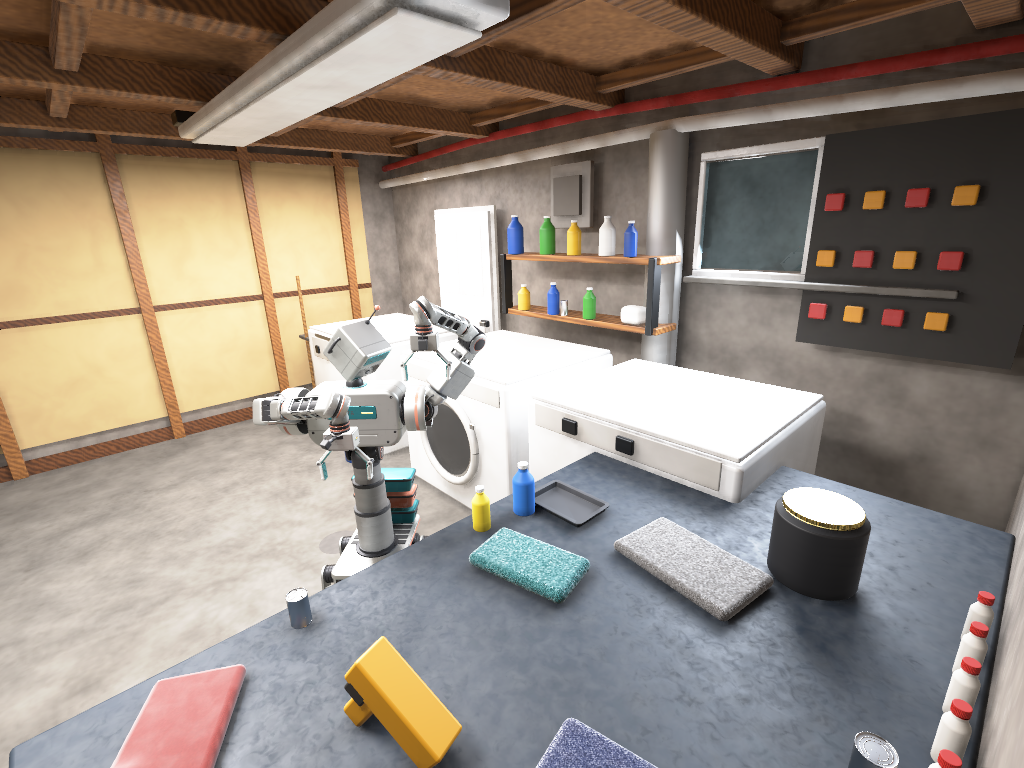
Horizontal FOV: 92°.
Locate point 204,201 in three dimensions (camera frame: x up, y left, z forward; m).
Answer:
(1.802, 3.037, 4.857)

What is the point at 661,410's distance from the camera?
2.54 metres

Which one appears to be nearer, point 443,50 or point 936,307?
point 443,50

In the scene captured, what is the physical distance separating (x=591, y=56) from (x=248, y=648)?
3.58 metres

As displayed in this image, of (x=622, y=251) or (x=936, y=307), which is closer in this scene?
(x=936, y=307)

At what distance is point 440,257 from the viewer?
545.2cm

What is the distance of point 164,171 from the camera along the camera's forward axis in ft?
15.09

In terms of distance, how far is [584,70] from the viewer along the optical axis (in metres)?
3.44

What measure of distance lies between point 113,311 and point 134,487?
1.68 m

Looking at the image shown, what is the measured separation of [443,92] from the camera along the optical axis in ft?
12.70

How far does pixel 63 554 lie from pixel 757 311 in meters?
4.89

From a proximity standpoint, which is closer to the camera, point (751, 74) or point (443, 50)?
point (443, 50)

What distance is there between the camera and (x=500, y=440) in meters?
3.14

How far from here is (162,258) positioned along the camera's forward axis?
4722 mm

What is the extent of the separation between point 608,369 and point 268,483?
2951mm

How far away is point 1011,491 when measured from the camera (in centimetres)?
256.8

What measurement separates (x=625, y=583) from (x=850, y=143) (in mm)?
2593

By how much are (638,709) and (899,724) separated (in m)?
0.59

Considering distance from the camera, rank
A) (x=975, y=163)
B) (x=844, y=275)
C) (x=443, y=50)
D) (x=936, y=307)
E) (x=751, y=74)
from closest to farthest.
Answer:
(x=443, y=50)
(x=975, y=163)
(x=936, y=307)
(x=844, y=275)
(x=751, y=74)

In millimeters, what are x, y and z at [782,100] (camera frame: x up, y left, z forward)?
(1679, -1602, 2913)

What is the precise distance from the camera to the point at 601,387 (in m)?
2.93

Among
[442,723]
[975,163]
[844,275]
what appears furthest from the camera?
[844,275]

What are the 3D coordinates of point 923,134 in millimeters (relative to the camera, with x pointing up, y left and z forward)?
(1213, -2001, 2392)
